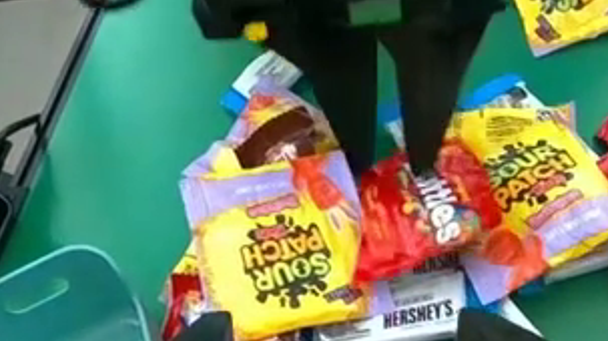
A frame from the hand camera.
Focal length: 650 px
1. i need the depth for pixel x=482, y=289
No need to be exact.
11 in
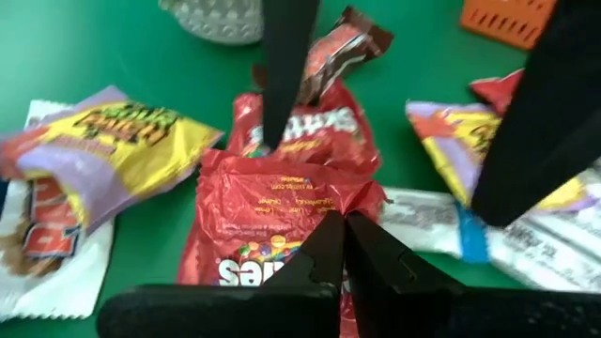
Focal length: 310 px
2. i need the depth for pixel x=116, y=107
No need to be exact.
6 in
